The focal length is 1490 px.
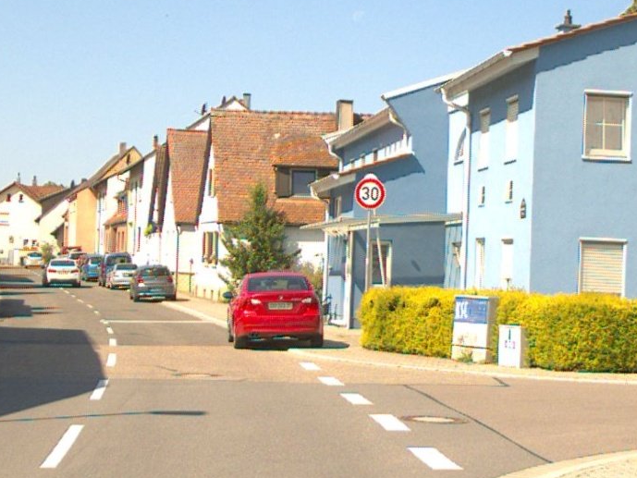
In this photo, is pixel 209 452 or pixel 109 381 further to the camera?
pixel 109 381

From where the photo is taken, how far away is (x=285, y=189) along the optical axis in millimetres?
61702

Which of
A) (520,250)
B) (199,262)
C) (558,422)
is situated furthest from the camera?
(199,262)

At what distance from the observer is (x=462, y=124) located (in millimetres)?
38202

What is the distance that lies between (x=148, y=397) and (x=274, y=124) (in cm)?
4607

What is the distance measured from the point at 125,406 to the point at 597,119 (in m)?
15.5

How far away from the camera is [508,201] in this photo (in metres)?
31.1

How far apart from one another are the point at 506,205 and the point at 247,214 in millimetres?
29846

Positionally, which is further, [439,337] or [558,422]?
[439,337]

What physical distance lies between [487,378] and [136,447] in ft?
34.3

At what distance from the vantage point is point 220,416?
52.1 feet

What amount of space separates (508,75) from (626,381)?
10066 mm

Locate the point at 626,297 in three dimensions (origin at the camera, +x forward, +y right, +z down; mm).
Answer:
(29384, 6078, 1092)

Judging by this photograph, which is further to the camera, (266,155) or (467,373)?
(266,155)

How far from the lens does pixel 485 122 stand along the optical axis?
33.8 m

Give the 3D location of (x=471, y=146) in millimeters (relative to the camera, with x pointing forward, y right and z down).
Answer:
(34783, 3575, -2055)

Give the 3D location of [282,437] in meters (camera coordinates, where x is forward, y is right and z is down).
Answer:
(14.07, -0.33, 1.79)

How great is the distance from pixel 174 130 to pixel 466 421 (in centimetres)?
6284

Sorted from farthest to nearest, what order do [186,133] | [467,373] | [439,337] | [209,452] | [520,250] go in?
[186,133]
[520,250]
[439,337]
[467,373]
[209,452]

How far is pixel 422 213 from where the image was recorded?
3956cm

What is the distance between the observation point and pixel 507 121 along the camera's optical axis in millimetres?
31486

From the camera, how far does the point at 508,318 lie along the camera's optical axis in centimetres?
2538

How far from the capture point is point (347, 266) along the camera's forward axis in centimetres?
4114
